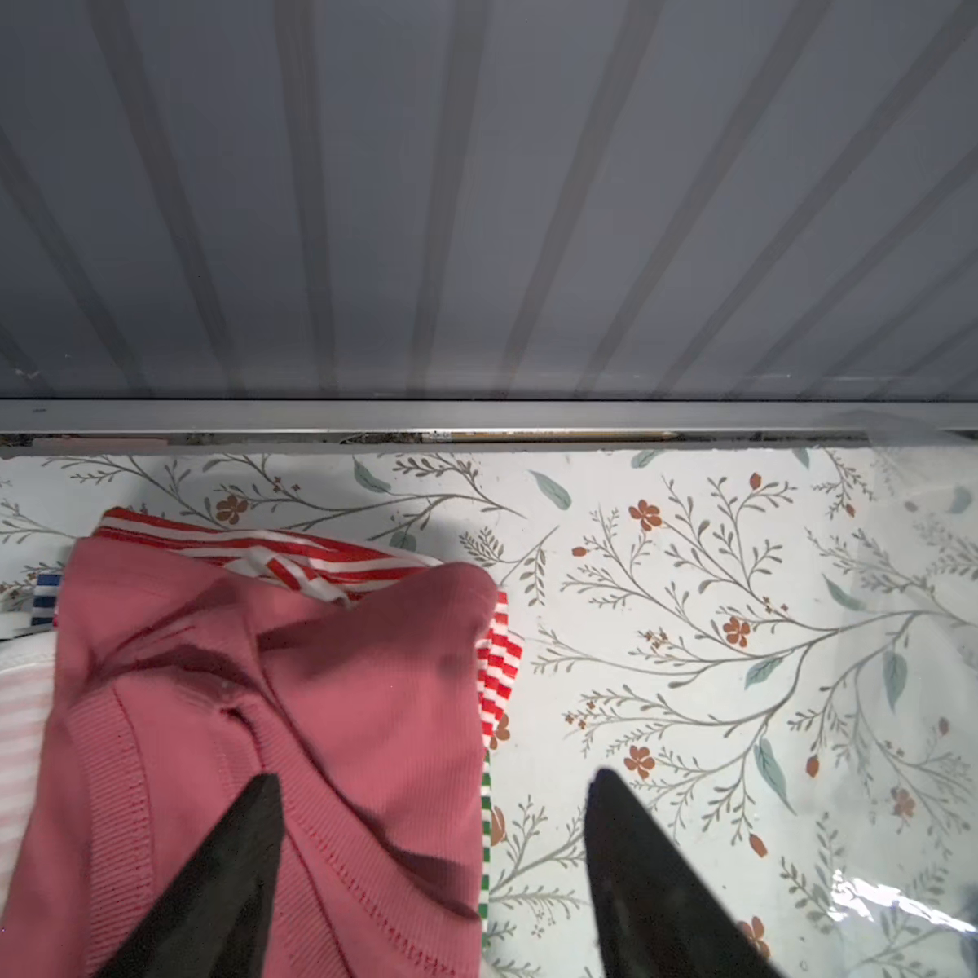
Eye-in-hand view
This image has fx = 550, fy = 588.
How much more forward travel do the fingers need to be level with the pink garment at (221,680)? Answer: 0.086 m.
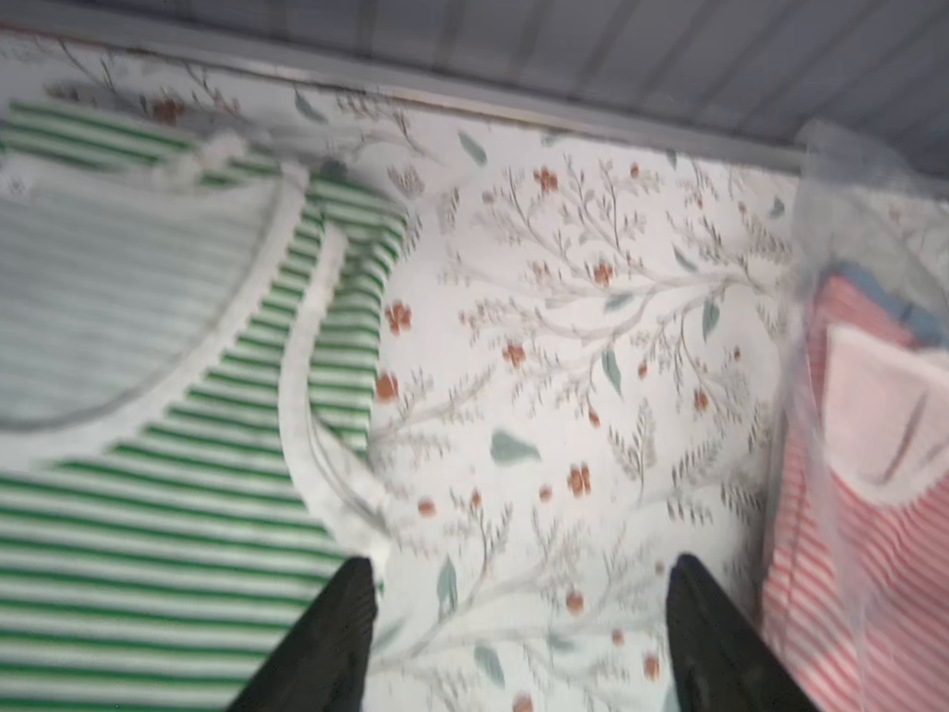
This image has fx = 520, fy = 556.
How much more forward travel do the fingers need to be level with the red-striped garment at (934,691)? Answer: 0.112 m.
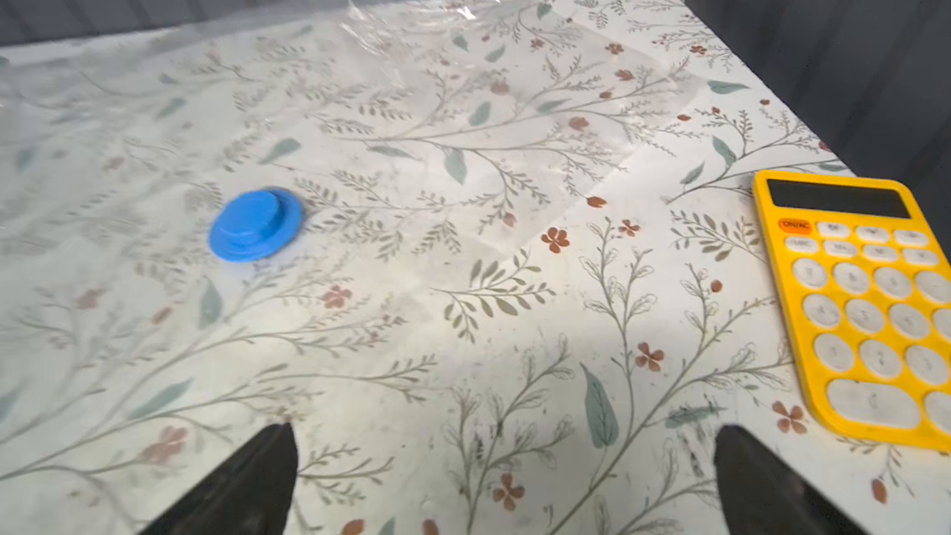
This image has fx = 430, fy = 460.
How much more forward travel do the fingers need to be level with the round blue valve cap at (258,223)? Answer: 0.146 m.
